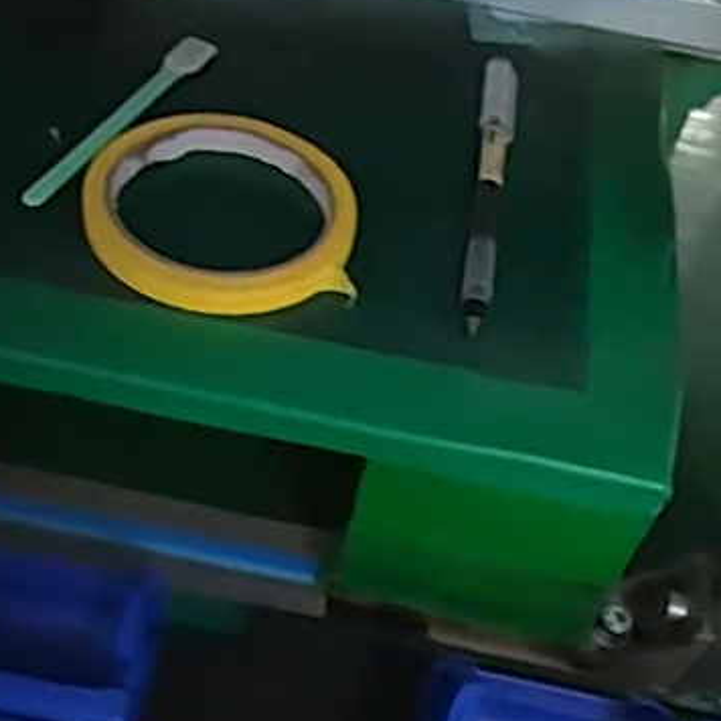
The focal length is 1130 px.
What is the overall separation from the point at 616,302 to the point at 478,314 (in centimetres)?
5.1

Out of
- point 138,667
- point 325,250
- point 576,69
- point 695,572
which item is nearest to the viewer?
point 138,667

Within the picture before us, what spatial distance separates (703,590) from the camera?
15.90 inches

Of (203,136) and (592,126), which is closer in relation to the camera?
(203,136)

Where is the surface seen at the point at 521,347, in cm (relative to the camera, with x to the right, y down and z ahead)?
(5.2, -0.4, 37.1)

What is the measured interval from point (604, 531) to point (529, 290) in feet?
0.27

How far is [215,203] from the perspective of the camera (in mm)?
401

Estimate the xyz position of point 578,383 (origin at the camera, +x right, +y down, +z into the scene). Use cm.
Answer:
(6.9, 0.8, 36.7)

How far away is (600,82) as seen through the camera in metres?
0.47

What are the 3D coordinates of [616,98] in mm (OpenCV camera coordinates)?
(101, -104, 461)

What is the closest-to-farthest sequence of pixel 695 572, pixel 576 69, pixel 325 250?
1. pixel 325 250
2. pixel 695 572
3. pixel 576 69

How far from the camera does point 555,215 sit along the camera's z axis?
41.1 cm

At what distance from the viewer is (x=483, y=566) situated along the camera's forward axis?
38.5 cm

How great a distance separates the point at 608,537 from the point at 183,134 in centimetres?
19.8

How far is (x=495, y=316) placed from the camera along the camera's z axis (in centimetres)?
37.5

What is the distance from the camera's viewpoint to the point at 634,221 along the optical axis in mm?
419

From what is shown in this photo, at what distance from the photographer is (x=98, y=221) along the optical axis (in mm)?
362

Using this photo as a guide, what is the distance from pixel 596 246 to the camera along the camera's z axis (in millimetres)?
406

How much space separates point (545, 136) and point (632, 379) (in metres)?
0.11

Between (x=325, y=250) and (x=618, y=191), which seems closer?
(x=325, y=250)

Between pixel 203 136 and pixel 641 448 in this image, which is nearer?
pixel 641 448

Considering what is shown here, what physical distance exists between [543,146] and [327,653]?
0.664 ft

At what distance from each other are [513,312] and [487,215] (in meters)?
0.04
